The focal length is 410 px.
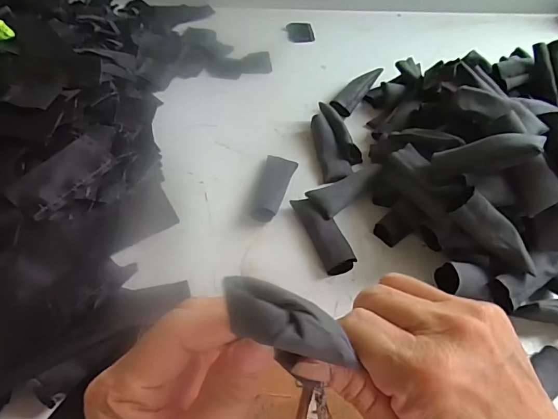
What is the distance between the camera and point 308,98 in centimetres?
65.6

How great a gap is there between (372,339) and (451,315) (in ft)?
0.103

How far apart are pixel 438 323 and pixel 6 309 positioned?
1.312 ft

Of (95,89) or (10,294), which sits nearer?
(10,294)

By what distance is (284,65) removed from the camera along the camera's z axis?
708 mm

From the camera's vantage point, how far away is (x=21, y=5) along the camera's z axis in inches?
25.95

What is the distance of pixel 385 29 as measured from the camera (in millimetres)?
821

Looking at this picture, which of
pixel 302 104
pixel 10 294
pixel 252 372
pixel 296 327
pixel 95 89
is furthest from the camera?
pixel 302 104

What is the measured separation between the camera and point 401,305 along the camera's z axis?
6.70 inches

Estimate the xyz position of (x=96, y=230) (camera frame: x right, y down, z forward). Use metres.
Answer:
(-0.199, 0.022, 0.451)

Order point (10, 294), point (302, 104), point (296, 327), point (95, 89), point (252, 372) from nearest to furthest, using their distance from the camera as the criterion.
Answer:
point (296, 327)
point (252, 372)
point (10, 294)
point (95, 89)
point (302, 104)

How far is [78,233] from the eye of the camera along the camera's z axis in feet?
1.461

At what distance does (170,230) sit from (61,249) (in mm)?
114

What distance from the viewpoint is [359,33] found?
814 millimetres

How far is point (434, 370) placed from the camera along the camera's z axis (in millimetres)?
139

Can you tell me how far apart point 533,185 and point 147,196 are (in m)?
0.422

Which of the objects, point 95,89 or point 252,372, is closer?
point 252,372

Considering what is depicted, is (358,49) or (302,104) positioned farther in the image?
(358,49)

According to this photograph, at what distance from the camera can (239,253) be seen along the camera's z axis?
0.472 meters

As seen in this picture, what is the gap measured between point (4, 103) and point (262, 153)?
12.44 inches

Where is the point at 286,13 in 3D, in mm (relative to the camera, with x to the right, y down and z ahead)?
(14, -400, 842)

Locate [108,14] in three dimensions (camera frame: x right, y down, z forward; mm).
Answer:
(-306, -348, 739)

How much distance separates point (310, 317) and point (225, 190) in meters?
0.405
